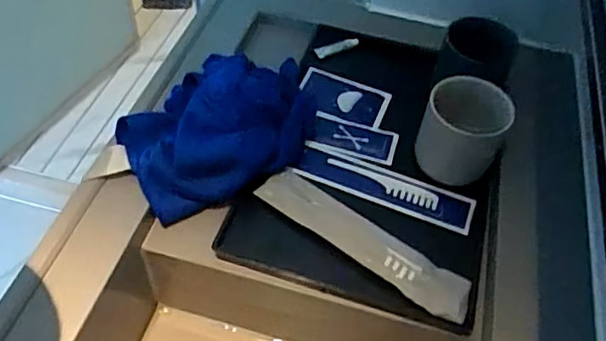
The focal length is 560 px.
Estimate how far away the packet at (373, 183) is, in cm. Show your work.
Endpoints: (301, 156), (472, 218)
True span ≈ 19.1 cm
Apparent span = √((472 − 301)² + (218 − 156)²) = 182 px
Depth = focal length × true span ÷ apparent span = 560 × 19.1 ÷ 182 = 58.8 cm
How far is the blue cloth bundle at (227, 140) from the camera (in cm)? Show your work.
Endpoints: (129, 165), (298, 70)
True span ≈ 20.2 cm
Apparent span = √((298 − 129)² + (165 − 70)²) = 194 px
Depth = focal length × true span ÷ apparent span = 560 × 20.2 ÷ 194 = 58.3 cm
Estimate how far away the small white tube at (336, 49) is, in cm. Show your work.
Endpoints: (315, 54), (359, 41)
True span ≈ 5.9 cm
Apparent span = √((359 − 315)² + (54 − 41)²) = 46 px
Depth = focal length × true span ÷ apparent span = 560 × 5.9 ÷ 46 = 71.8 cm
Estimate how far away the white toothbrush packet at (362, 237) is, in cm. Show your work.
Endpoints: (263, 183), (467, 309)
True span ≈ 22.9 cm
Apparent span = √((467 − 263)² + (309 − 183)²) = 240 px
Depth = focal length × true span ÷ apparent span = 560 × 22.9 ÷ 240 = 53.4 cm
